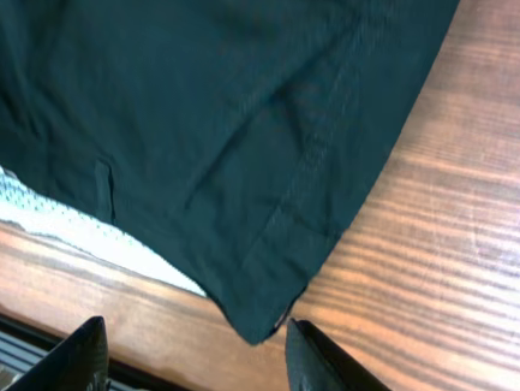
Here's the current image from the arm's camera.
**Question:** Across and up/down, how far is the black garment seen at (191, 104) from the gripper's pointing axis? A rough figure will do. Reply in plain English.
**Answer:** Shift 1 cm to the left and 3 cm up.

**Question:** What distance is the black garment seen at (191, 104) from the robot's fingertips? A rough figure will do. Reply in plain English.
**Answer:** That's about 13 cm.

